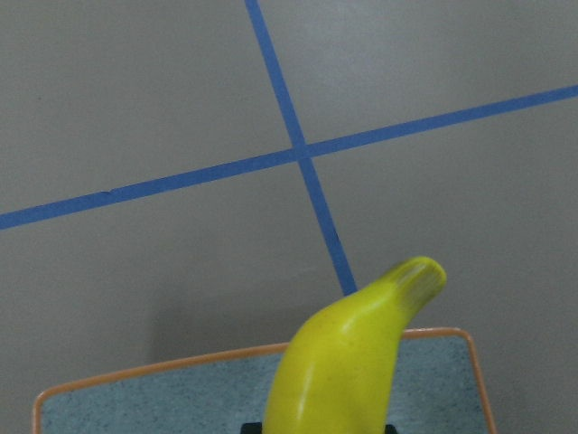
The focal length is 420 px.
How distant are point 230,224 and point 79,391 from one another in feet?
0.43

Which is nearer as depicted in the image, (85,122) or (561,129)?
(85,122)

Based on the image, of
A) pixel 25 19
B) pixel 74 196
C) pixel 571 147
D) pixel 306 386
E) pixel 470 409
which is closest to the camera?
pixel 306 386

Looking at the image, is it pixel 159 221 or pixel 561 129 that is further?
pixel 561 129

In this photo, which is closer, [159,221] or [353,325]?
[353,325]

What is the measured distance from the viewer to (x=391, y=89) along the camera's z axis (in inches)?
12.80

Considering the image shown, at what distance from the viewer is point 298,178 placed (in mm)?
296

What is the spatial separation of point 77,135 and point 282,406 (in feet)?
0.77

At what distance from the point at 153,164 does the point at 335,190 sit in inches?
5.01

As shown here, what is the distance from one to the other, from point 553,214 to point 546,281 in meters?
0.05

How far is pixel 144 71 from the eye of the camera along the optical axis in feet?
1.00

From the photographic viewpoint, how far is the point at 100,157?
0.930 ft

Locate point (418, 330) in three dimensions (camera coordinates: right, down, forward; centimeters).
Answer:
(6.6, 5.7, 21.3)

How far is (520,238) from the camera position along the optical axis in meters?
0.30

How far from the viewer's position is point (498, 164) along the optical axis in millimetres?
318

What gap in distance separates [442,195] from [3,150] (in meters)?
0.30

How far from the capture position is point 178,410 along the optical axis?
0.20 metres

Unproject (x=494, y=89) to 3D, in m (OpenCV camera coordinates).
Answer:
(0.165, -0.104, 0.337)

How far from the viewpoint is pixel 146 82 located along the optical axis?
0.30 metres

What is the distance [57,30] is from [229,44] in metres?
0.13

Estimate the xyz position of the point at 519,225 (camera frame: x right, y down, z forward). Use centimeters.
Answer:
(16.8, 0.5, 30.6)

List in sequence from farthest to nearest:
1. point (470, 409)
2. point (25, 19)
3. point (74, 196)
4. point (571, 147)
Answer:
point (571, 147) → point (25, 19) → point (74, 196) → point (470, 409)

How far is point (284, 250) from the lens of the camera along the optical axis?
28.0 centimetres
